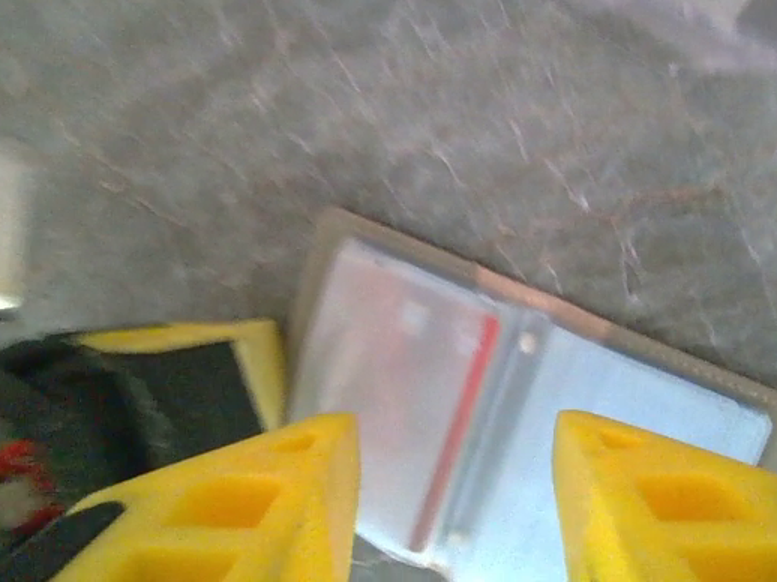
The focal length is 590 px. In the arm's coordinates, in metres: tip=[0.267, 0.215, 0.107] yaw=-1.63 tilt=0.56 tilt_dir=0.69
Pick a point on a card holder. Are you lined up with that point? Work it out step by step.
Card holder: at (629, 380)
Spot straight below the gripper: (574, 317)
Offset right in the picture ~ 0.017 m
Offset up in the picture ~ -0.015 m
Picture right, in the arm's axes = (cos(yaw), sin(yaw)) = (cos(-1.63), sin(-1.63)) = (-0.059, -0.998)
Picture up, in the arm's axes = (-sin(yaw), cos(yaw)) = (0.998, -0.059)
Move = offset right * picture right + offset up * picture up = 0.017 * (-0.059, -0.998) + (-0.015) * (0.998, -0.059) = (-0.016, -0.016) m
New position = tip + move = (0.267, 0.215) + (-0.016, -0.016) = (0.251, 0.199) m
Length of the move = sqrt((-0.016)**2 + (-0.016)**2) = 0.023 m
Lined up (within 0.02 m)? 0.023 >= 0.02, so no
